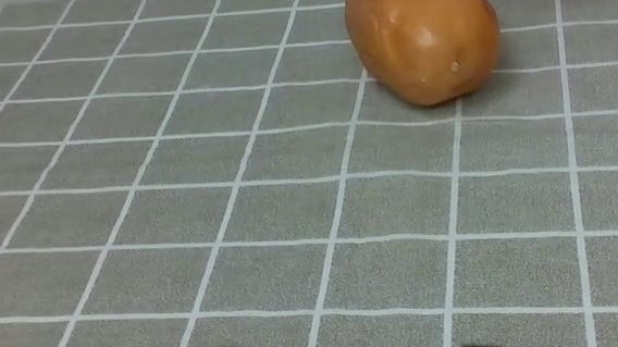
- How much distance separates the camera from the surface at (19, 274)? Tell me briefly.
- The camera sees the surface at (19, 274) at a depth of 395 mm.
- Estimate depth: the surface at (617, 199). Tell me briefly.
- Along the camera's viewing axis, the surface at (617, 199) is 370 mm out.
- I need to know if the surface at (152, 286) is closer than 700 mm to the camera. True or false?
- true
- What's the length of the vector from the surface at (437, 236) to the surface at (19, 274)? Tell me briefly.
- From the surface at (437, 236) to the surface at (19, 274) it is 167 mm.
